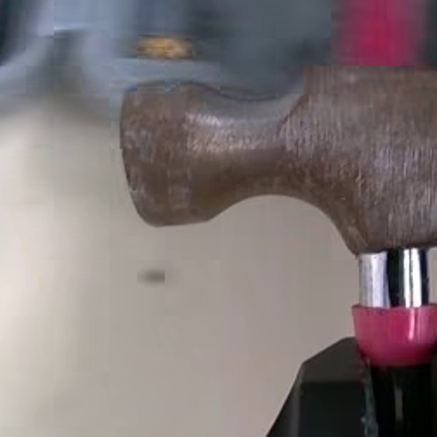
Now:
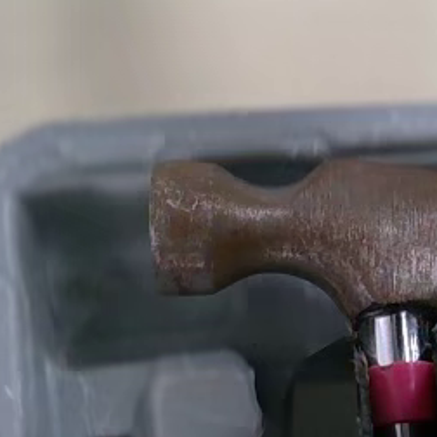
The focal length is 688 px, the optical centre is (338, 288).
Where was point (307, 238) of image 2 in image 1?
moved
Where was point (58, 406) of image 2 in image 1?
out of view
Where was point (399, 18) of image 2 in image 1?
out of view
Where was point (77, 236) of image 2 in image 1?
out of view
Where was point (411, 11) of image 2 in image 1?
out of view
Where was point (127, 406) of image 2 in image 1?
out of view
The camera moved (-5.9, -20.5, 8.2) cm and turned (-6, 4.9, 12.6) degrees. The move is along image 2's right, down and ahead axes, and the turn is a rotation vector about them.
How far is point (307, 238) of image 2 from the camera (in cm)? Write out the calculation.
In image 1: it moved, so can't triangulate
Estimated depth ≈ 9.6 cm
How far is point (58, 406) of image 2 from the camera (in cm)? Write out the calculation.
In image 1: out of view, so can't triangulate
Estimated depth ≈ 9.8 cm
